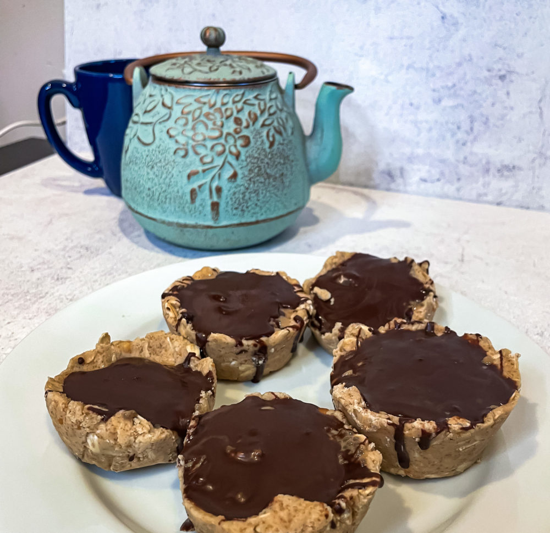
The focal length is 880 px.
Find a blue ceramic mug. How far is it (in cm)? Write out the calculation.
Location: (96, 115)
Edge pixels: (88, 62), (114, 193)
Apparent span = √((114 - 88)² + (193 - 62)²) = 134 px
Actual span ≈ 10.1 cm
Depth = focal length · actual span / apparent span = 880 · 10.1 / 134 = 66.3 cm
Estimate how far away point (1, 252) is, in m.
0.62
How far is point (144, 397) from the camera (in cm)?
44.5
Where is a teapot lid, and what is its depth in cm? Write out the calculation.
Location: (213, 66)
Edge pixels: (152, 67), (276, 71)
Apparent span = √((276 - 152)² + (71 - 67)²) = 124 px
Actual span ≈ 8.0 cm
Depth = focal length · actual span / apparent span = 880 · 8.0 / 124 = 56.8 cm
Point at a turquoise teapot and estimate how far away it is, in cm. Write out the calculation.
Location: (223, 145)
Edge pixels: (122, 175), (352, 91)
Apparent span = √((352 - 122)² + (175 - 91)²) = 245 px
Actual span ≈ 16.0 cm
Depth = focal length · actual span / apparent span = 880 · 16.0 / 245 = 57.5 cm
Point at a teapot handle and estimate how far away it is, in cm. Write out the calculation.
Location: (254, 55)
Edge pixels: (129, 64), (315, 67)
Apparent span = √((315 - 129)² + (67 - 64)²) = 186 px
Actual span ≈ 13.0 cm
Depth = focal length · actual span / apparent span = 880 · 13.0 / 186 = 61.5 cm
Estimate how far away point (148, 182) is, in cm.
57.9
